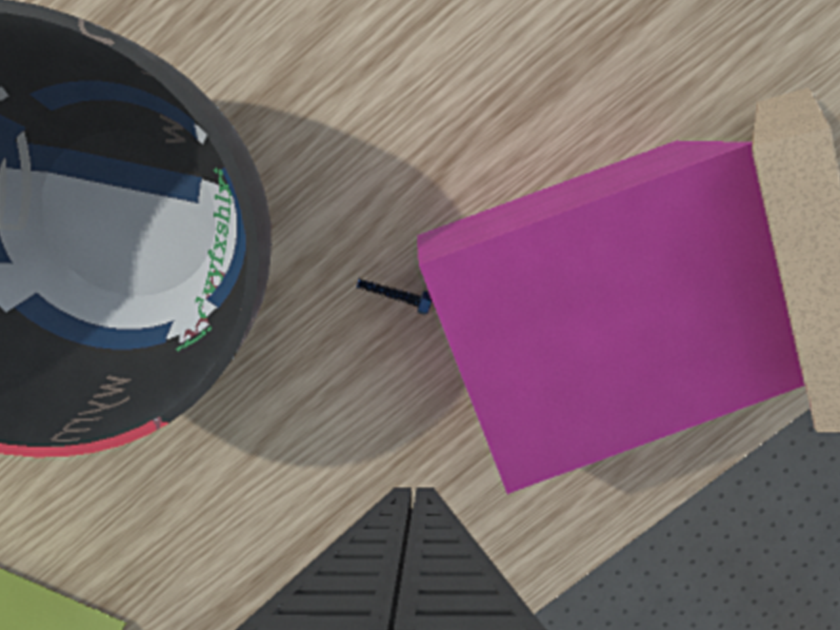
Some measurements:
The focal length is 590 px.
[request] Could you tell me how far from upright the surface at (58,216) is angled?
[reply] 90 deg
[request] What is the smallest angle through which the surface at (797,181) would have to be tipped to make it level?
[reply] 32 deg
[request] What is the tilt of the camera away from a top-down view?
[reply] 17 deg
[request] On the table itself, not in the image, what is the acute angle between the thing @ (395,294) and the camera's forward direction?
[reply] 69 deg
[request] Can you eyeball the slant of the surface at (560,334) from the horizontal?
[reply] 0 deg
